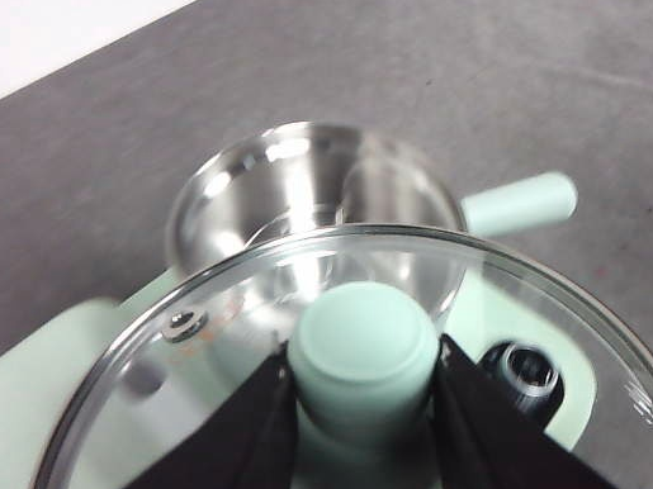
If the lid at pixel 170,387 swapped spots with whatever lies at the centre of the frame, would the centre item head right or left?
[A] left [B] right
A
If an object sitting exactly at the photo's centre swapped places with the lid at pixel 170,387, which way would that object move, left or right?
[A] left [B] right
A
